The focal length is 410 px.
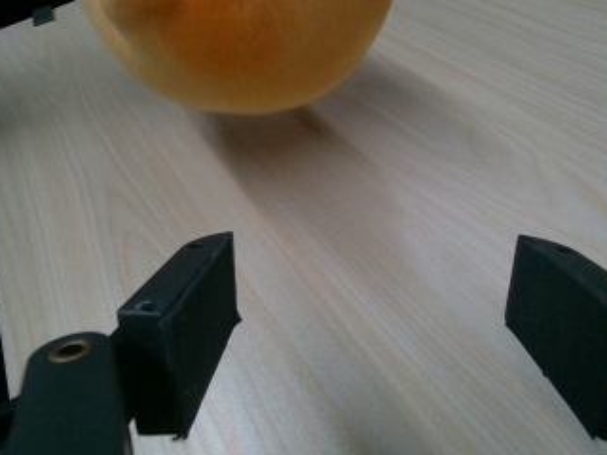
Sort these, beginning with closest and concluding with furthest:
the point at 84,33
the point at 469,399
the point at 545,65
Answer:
the point at 469,399, the point at 545,65, the point at 84,33

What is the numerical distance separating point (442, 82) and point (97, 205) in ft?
0.720

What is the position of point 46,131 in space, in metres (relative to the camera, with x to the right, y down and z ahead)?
(-0.185, -0.070, 0.310)

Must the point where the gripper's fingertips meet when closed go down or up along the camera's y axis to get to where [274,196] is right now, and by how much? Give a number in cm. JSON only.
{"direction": "up", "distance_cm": 2.3}

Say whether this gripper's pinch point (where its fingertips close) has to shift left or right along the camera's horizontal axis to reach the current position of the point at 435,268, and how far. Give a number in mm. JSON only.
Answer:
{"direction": "right", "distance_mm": 39}

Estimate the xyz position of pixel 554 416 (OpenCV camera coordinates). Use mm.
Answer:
(82, 61, 128)

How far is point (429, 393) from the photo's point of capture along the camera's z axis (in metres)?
0.141

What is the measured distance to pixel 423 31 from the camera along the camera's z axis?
0.296 meters

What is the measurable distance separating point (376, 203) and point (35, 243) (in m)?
0.187

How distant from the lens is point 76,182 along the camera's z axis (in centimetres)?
26.3

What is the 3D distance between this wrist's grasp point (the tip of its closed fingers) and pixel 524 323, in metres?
0.043

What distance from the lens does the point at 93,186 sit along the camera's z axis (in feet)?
0.844

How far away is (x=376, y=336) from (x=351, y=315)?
0.013 meters

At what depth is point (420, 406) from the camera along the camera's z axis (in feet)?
0.457

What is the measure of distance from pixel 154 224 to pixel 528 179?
19.1cm

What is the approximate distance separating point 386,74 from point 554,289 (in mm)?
221

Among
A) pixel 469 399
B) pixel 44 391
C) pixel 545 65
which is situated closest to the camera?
pixel 44 391

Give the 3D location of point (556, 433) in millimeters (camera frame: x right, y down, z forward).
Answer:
(80, 65, 125)

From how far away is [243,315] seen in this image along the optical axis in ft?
0.582

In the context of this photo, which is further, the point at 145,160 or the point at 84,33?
the point at 84,33

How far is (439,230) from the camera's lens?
0.600 feet

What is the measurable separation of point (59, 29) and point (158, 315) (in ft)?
1.602

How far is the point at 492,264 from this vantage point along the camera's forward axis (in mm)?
167

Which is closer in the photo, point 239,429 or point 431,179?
point 239,429

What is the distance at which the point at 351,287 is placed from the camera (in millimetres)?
175

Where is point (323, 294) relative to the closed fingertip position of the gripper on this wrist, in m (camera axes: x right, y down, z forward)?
(-0.008, 0.022, 0.064)

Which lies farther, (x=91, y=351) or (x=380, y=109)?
(x=380, y=109)
